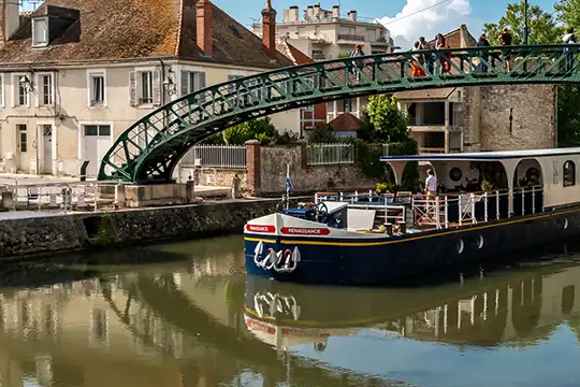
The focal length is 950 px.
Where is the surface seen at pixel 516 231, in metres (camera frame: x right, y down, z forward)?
(6.31, 1.07, 26.14)

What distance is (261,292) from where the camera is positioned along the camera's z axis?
21.5 m

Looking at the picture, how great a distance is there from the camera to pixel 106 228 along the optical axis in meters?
27.8

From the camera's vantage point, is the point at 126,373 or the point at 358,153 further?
the point at 358,153

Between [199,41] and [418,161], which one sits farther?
[199,41]

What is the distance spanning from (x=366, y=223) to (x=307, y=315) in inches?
152

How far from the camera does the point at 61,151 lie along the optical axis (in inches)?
1522

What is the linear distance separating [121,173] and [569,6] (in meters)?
39.3

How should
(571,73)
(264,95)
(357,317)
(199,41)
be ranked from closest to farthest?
(357,317), (571,73), (264,95), (199,41)

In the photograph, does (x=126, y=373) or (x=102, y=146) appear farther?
(x=102, y=146)

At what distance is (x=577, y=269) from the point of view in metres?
24.7

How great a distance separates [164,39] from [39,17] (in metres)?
6.55

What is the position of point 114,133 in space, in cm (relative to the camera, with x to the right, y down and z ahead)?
(-677, -230, 3709)

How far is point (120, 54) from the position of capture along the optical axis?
36628mm

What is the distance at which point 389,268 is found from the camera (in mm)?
21405

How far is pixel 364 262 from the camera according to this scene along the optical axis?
68.9ft

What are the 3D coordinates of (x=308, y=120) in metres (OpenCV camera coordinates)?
(0.91, -3.51, 45.87)

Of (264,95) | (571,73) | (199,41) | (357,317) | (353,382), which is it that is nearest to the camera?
(353,382)

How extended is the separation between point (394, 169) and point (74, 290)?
392 inches

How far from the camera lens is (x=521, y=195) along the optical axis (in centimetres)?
2697

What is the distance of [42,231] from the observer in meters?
26.2

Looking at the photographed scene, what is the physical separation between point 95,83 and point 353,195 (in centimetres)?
1657

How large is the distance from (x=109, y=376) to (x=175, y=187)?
1604 centimetres
